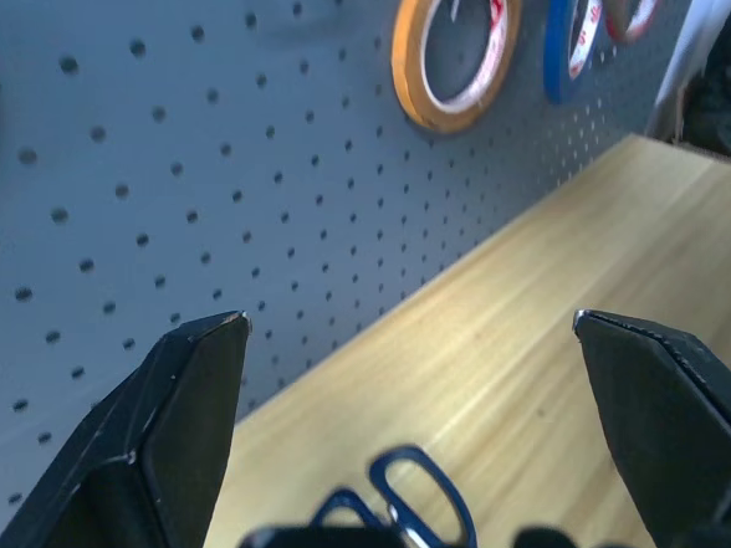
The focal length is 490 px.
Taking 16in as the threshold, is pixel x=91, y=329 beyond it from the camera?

No.

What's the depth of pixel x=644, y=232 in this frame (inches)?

17.6in.

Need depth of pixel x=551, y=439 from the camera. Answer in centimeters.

30.1cm.

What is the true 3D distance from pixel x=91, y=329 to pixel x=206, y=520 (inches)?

7.1in.

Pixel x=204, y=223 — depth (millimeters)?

242mm.

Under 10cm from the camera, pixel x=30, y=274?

No.

